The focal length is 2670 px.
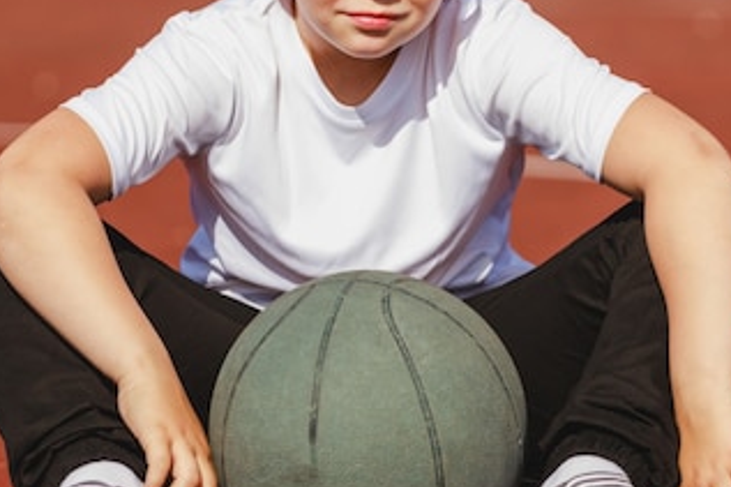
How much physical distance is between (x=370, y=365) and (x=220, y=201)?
70 cm

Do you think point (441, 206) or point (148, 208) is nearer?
point (441, 206)

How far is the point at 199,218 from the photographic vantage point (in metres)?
5.25

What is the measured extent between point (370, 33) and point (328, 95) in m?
0.19

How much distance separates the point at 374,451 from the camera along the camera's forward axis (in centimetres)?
450

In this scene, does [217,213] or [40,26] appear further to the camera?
[40,26]

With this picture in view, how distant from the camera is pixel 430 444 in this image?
453cm

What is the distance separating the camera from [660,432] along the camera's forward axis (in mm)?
4740

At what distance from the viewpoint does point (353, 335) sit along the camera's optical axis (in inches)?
181

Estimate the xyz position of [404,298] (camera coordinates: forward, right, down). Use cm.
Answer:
(470, 7, 10)

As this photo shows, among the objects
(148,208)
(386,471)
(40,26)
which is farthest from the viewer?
(40,26)

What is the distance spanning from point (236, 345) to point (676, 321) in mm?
781

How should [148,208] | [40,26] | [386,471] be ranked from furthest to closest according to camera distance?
[40,26] > [148,208] > [386,471]

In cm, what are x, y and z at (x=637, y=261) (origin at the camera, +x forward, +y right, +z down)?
(484, 49, 3)

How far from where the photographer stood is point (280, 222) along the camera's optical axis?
505cm

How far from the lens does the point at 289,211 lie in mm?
5055

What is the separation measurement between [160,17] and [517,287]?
11.1m

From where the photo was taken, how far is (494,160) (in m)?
5.08

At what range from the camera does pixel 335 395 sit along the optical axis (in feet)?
14.9

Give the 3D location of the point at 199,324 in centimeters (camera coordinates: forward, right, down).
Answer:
(501, -31, 15)

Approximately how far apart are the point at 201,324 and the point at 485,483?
71 centimetres

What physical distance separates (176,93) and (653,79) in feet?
27.3

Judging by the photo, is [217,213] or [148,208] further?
[148,208]
